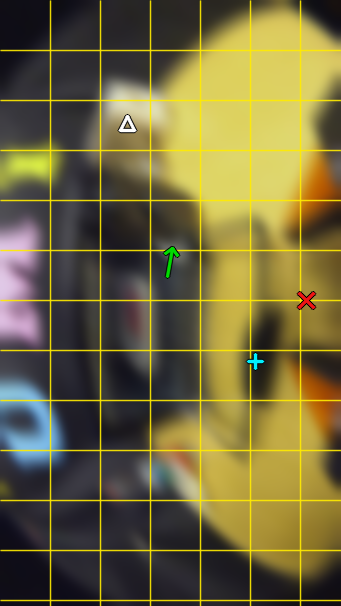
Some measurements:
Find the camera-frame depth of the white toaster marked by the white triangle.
approximately 0.323 m
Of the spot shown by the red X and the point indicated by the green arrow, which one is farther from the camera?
the point indicated by the green arrow
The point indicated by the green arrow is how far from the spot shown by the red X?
approximately 0.190 m
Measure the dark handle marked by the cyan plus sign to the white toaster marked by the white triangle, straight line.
approximately 0.483 m
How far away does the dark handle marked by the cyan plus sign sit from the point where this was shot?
approximately 0.176 m
